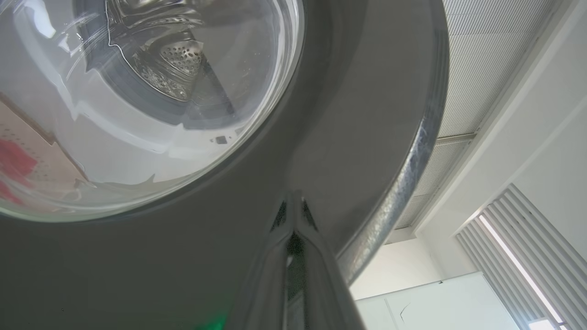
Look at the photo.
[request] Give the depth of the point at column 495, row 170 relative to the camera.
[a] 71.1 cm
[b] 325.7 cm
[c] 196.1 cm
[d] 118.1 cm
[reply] [c] 196.1 cm
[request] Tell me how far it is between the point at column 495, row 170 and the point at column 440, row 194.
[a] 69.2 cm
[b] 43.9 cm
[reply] [a] 69.2 cm
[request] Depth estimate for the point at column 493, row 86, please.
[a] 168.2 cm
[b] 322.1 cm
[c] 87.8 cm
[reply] [a] 168.2 cm
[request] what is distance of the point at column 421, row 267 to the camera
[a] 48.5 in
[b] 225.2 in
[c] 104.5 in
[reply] [c] 104.5 in
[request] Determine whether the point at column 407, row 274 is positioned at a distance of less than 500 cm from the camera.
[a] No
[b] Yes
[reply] [b] Yes
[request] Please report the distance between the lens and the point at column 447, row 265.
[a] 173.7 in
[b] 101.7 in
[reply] [b] 101.7 in
